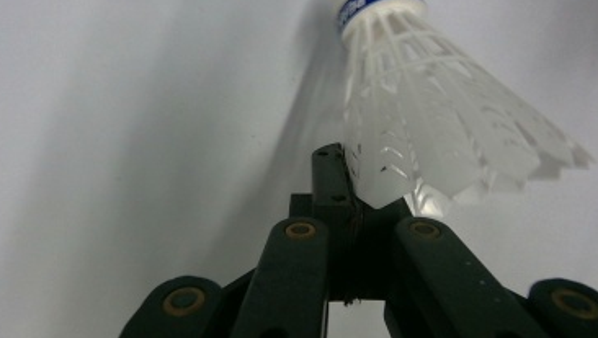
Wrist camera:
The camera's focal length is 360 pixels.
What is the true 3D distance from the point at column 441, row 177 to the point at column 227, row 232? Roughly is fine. Estimated: 0.08 m.
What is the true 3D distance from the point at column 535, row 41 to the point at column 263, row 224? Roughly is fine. Estimated: 0.13 m.
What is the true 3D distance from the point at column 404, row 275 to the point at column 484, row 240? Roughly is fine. Estimated: 0.08 m.
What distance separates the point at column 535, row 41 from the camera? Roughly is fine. About 0.13 m.
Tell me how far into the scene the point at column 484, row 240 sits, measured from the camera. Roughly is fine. Depth: 0.13 m.
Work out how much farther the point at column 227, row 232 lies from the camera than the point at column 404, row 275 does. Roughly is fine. by 0.06 m
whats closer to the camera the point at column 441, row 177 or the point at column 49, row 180 I'd say the point at column 441, row 177.
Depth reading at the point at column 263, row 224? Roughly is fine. Its depth is about 0.13 m.
